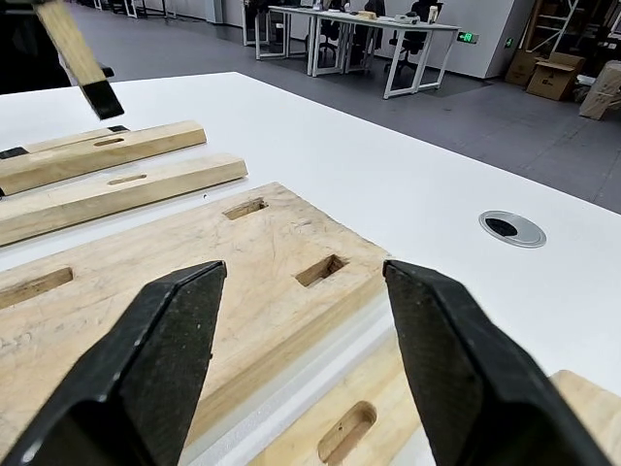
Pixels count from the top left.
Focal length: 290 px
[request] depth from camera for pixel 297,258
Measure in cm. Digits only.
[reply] 19.3
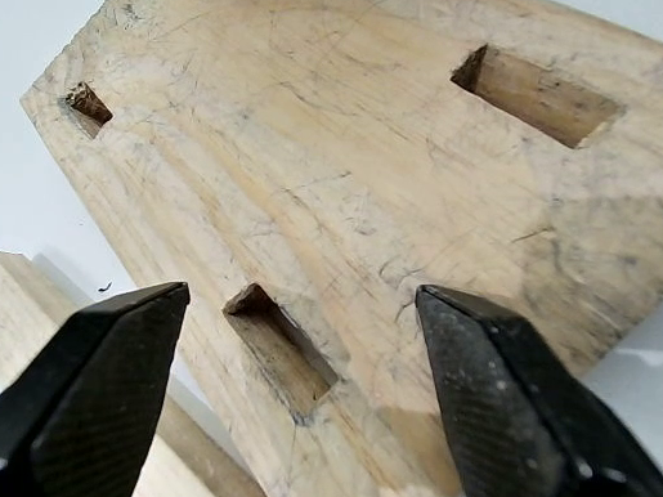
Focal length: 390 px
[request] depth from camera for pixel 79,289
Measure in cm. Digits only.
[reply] 16.1
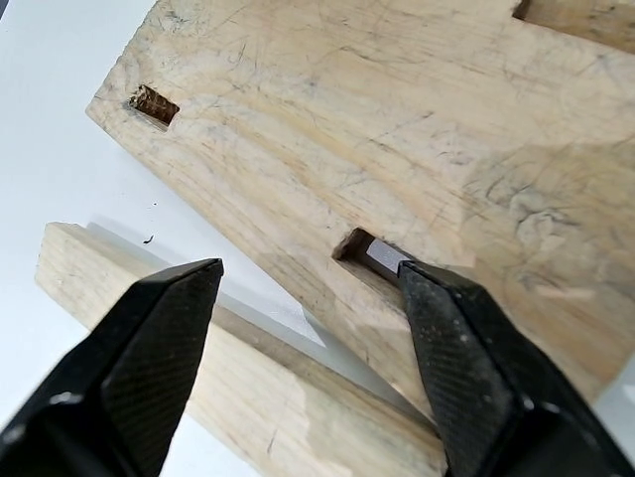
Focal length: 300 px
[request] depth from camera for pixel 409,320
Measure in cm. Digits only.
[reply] 8.6
